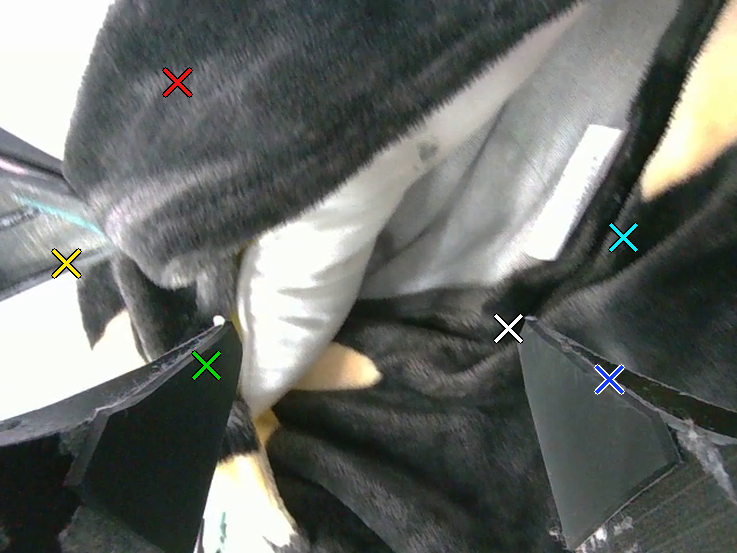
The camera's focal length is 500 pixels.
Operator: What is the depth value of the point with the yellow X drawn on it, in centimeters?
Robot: 17.4
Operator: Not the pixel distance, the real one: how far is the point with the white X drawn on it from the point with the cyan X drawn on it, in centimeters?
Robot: 6.7
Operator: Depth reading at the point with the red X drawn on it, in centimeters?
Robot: 11.8
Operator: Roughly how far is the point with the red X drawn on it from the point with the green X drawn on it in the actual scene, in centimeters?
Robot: 6.8
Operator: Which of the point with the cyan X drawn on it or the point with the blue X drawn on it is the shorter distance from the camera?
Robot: point with the blue X drawn on it
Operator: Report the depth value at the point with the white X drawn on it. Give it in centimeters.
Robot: 22.5
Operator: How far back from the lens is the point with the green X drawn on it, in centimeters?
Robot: 12.2
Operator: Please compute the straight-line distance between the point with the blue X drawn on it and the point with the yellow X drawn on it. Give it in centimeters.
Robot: 17.2
